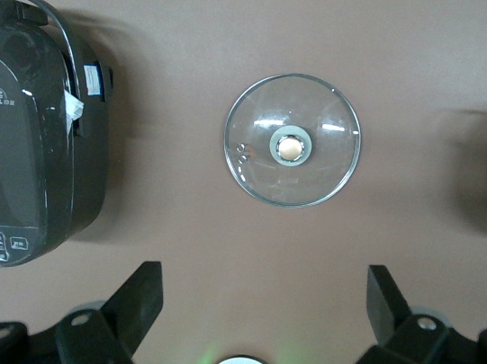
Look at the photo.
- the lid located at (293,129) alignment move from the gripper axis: 2.1 centimeters to the right / 6.2 centimeters up
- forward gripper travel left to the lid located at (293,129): 42.6 centimeters
